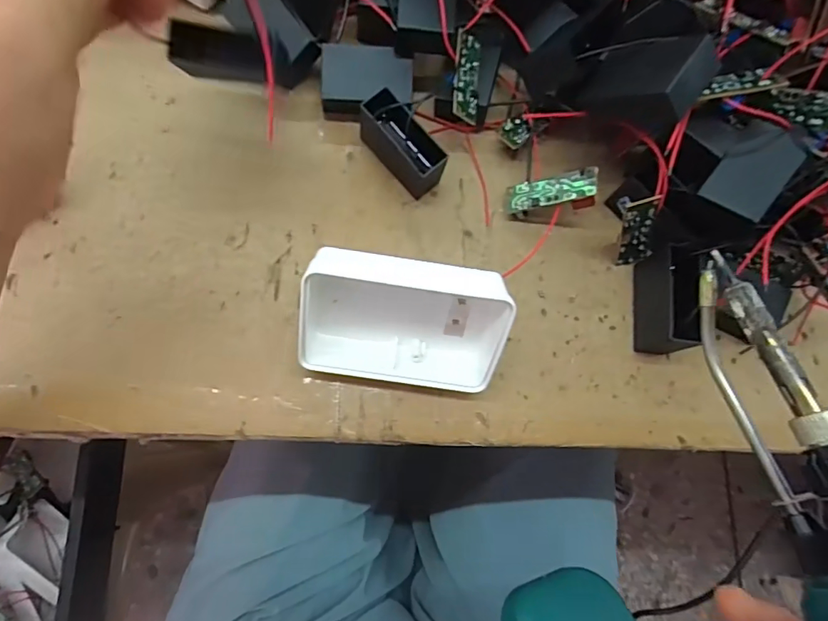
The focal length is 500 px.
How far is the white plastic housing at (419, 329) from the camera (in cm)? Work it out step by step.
Edge pixels: (299, 306), (509, 336)
Physical size ≈ 9.7 cm
Size in the image = √((509 − 299)² + (336 − 306)²) = 212 px
Depth = focal length × physical size ÷ size in the image = 500 × 9.7 ÷ 212 = 22.9 cm
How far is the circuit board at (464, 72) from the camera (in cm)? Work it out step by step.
Edge pixels: (468, 32), (464, 122)
Physical size ≈ 4.6 cm
Size in the image = √((468 − 464)² + (122 − 32)²) = 90 px
Depth = focal length × physical size ÷ size in the image = 500 × 4.6 ÷ 90 = 25.6 cm
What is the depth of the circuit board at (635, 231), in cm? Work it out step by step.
Edge pixels: (641, 199), (634, 264)
Physical size ≈ 3.3 cm
Size in the image = √((641 − 634)² + (264 − 199)²) = 65 px
Depth = focal length × physical size ÷ size in the image = 500 × 3.3 ÷ 65 = 25.4 cm
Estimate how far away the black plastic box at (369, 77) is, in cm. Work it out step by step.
Edge pixels: (320, 81), (412, 81)
Physical size ≈ 5.0 cm
Size in the image = 412 − 320 = 92 px
Depth = focal length × physical size ÷ size in the image = 500 × 5.0 ÷ 92 = 27.2 cm
